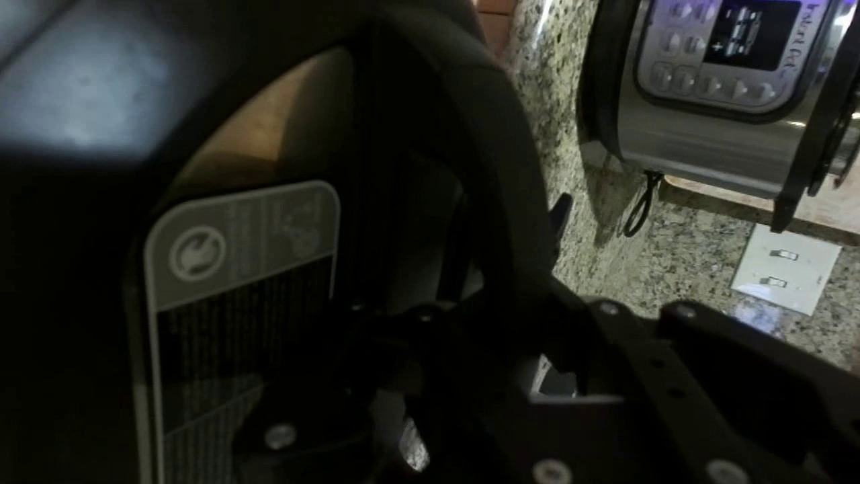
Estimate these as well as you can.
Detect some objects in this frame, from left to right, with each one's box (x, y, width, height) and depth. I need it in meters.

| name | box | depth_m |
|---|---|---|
| silver pressure cooker | [580, 0, 280, 231] | 0.348 |
| white light switch plate | [732, 224, 109, 91] | 0.770 |

